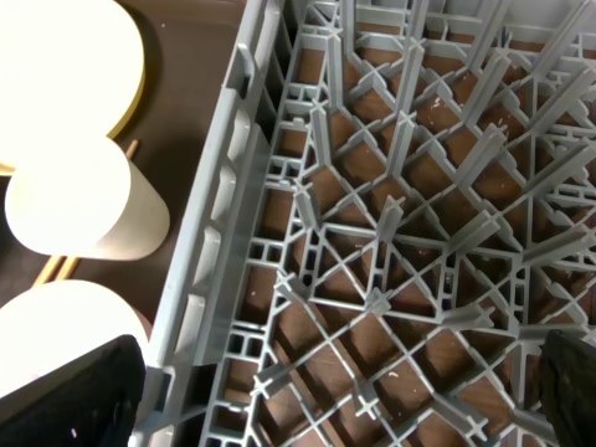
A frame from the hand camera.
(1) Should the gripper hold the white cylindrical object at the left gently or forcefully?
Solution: Gently
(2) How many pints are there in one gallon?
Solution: Eight pints
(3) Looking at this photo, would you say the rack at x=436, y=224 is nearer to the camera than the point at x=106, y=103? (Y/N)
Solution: Y
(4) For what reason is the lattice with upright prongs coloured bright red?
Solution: The lattice with upright prongs is grey, not bright red.
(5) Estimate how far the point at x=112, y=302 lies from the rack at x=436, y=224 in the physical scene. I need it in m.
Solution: approximately 0.228 metres
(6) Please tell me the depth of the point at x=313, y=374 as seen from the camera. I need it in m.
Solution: approximately 0.284 metres
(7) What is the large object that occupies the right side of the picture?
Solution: A plastic dish rack
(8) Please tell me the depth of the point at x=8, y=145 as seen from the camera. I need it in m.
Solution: approximately 0.364 metres
